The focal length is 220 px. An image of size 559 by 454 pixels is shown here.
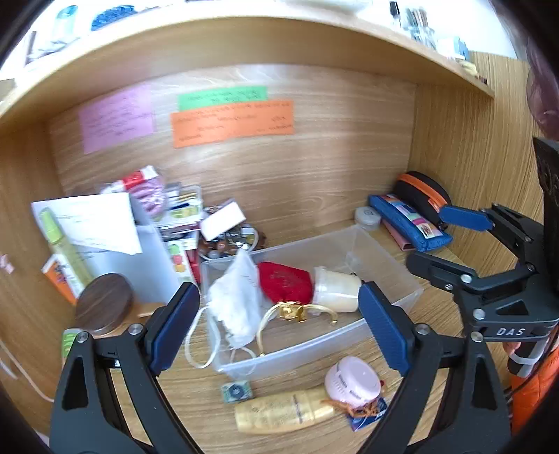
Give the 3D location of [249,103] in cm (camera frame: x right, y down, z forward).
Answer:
(-5.0, -20.2, 31.2)

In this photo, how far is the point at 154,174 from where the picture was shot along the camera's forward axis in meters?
0.277

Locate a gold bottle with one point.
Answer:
(283, 412)

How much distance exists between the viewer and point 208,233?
329 mm

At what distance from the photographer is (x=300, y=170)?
1.336ft

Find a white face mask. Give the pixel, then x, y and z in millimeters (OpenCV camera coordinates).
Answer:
[237, 300], at (-46, 82, 223)

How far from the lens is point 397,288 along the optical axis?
0.269 meters

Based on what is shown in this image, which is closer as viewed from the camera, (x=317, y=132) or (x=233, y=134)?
(x=233, y=134)

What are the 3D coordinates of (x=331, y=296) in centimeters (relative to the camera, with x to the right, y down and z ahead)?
(6.4, 8.6, 24.9)

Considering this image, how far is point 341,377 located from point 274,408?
7.7 centimetres

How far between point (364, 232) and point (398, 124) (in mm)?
299

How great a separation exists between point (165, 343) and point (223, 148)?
1.088ft

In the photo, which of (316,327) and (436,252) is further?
(436,252)

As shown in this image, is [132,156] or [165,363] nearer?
[165,363]

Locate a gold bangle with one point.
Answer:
(297, 313)

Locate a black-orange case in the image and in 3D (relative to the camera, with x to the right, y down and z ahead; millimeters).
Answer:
(424,196), at (306, -64, 375)

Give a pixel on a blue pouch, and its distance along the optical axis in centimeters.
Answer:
(408, 224), 37.7 centimeters

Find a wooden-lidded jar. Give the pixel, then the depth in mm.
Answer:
(103, 302), 165 mm

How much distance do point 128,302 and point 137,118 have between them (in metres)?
0.278

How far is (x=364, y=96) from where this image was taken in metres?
0.357

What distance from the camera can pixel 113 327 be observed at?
0.487 feet

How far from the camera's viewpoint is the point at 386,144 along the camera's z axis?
0.431 meters

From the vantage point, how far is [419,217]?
0.383 meters
